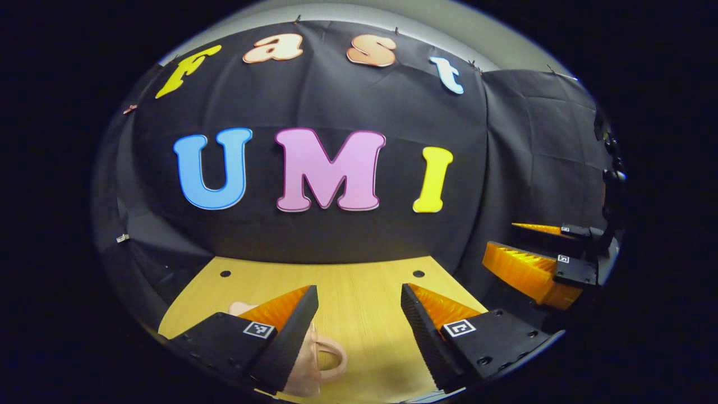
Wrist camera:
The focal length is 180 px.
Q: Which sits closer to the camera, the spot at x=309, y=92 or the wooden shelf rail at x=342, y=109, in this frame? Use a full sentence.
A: No wooden shelf rail in view, so I can't say.
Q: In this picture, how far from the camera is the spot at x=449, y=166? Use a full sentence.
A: From the lens, the spot at x=449, y=166 is about 65.0 centimeters away.
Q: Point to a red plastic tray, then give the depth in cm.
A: I don't see any red plastic tray in this image.
